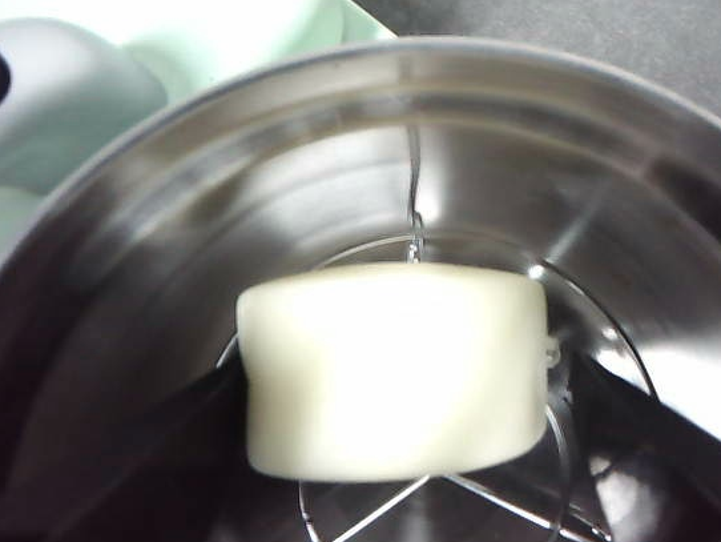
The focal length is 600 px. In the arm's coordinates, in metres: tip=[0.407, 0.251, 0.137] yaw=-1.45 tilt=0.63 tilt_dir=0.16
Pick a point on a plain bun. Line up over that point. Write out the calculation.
Plain bun: at (393, 365)
Where the gripper would land: (414, 374)
Error right in the picture ~ -0.003 m
Error up in the picture ~ 0.000 m
Picture right, in the arm's axes = (cos(yaw), sin(yaw)) = (cos(-1.45), sin(-1.45)) = (0.121, -0.993)
Picture up, in the arm's axes = (-sin(yaw), cos(yaw)) = (0.993, 0.121)
Move = error right * picture right + error up * picture up = -0.003 * (0.121, -0.993) + 0.000 * (0.993, 0.121) = (0.000, 0.003) m
Goal = tip + move = (0.407, 0.251) + (0.000, 0.003) = (0.407, 0.254) m
Distance to move = sqrt(0.000**2 + 0.003**2) = 0.003 m
Lined up to begin with (within 0.02 m)? 0.003 < 0.02, so yes
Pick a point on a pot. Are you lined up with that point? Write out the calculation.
Pot: at (506, 139)
Where the gripper would land: (414, 374)
Error right in the picture ~ 0.016 m
Error up in the picture ~ 0.039 m
Picture right, in the arm's axes = (cos(yaw), sin(yaw)) = (cos(-1.45), sin(-1.45)) = (0.121, -0.993)
Picture up, in the arm's axes = (-sin(yaw), cos(yaw)) = (0.993, 0.121)
Move = error right * picture right + error up * picture up = 0.016 * (0.121, -0.993) + 0.039 * (0.993, 0.121) = (0.041, -0.011) m
Goal = tip + move = (0.407, 0.251) + (0.041, -0.011) = (0.448, 0.240) m
Distance to move = sqrt(0.041**2 + (-0.011)**2) = 0.042 m
Lined up (within 0.02 m)? 0.042 >= 0.02, so no
